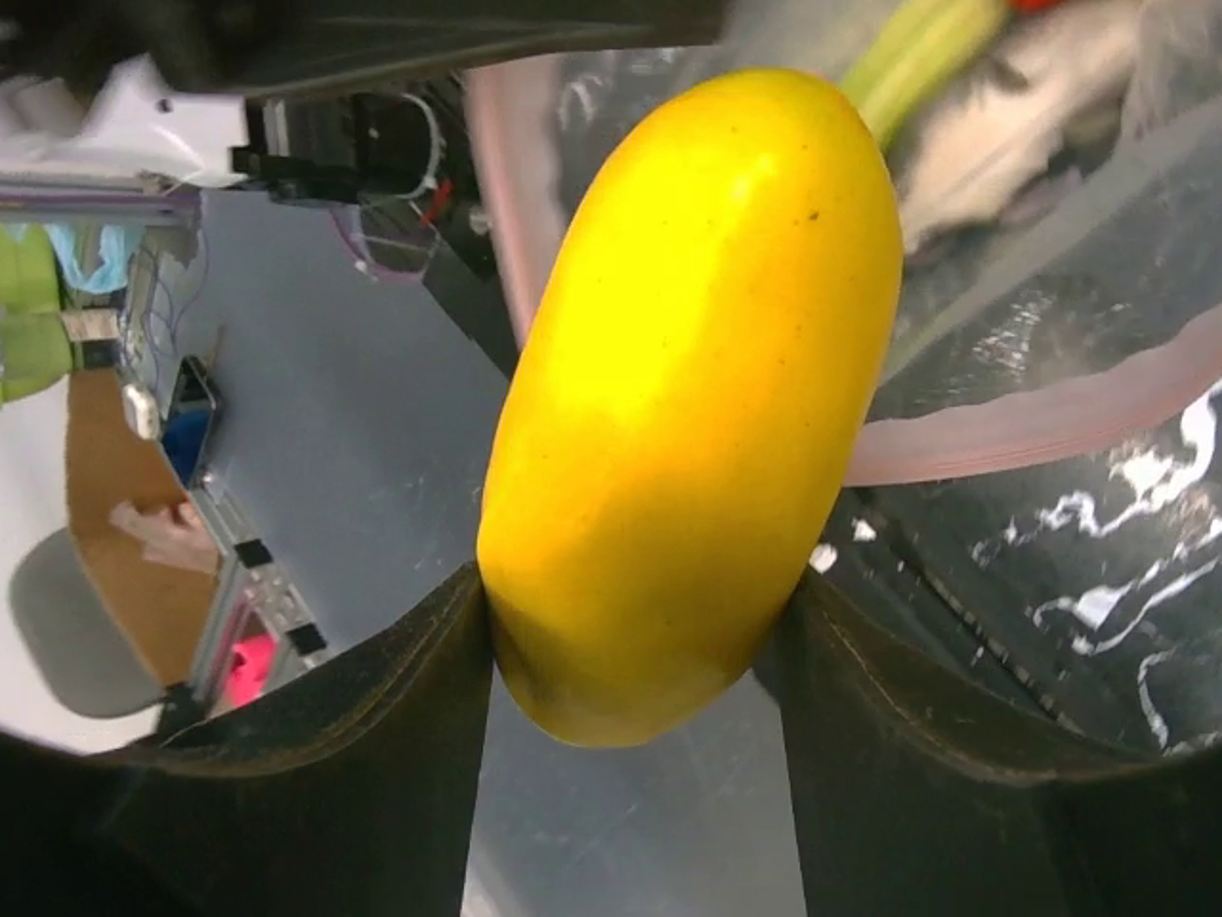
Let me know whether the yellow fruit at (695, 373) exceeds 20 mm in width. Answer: yes
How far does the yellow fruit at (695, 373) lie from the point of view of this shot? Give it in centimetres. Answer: 9.8 cm
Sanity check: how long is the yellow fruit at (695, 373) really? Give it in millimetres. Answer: 102 mm
